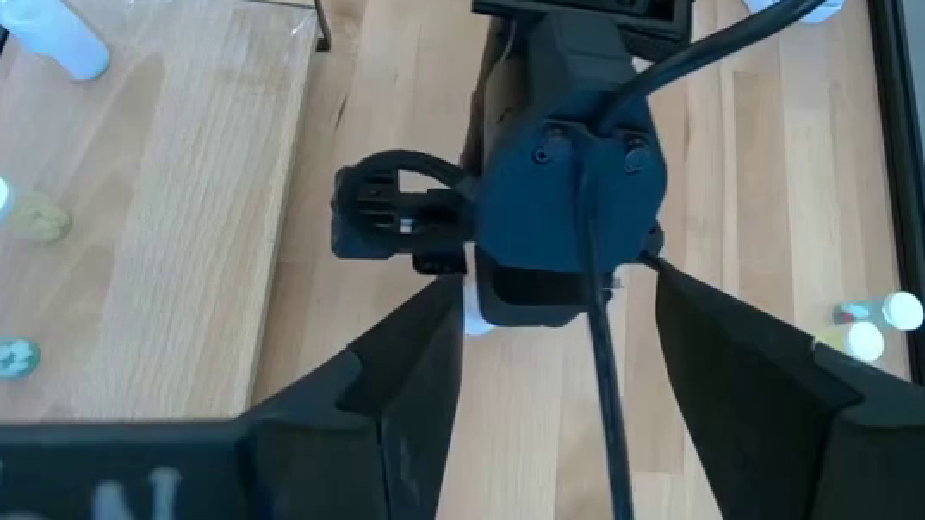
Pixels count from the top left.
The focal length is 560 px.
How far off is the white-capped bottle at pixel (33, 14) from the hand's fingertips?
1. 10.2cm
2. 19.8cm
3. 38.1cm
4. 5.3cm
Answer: 3. 38.1cm
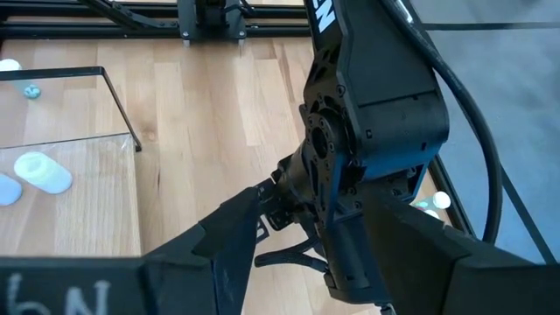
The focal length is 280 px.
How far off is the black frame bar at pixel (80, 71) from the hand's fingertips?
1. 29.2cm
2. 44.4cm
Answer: 1. 29.2cm
